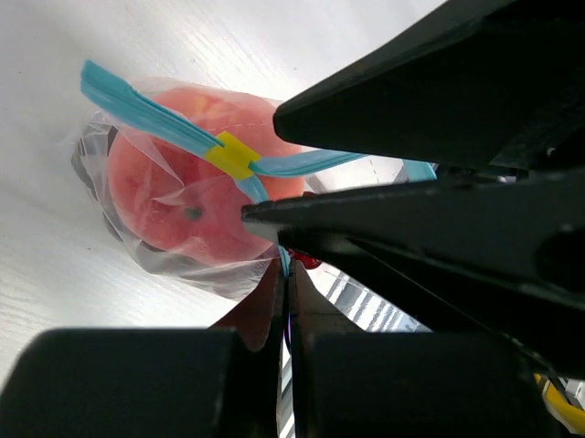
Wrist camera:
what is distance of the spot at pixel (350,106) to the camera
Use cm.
9.4 cm
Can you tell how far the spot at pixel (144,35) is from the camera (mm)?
237 mm
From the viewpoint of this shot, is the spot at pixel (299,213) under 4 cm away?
Nope
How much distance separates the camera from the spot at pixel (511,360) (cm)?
3.2 cm
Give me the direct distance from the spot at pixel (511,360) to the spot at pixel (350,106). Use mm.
76 mm
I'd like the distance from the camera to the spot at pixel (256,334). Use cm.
7.3 cm
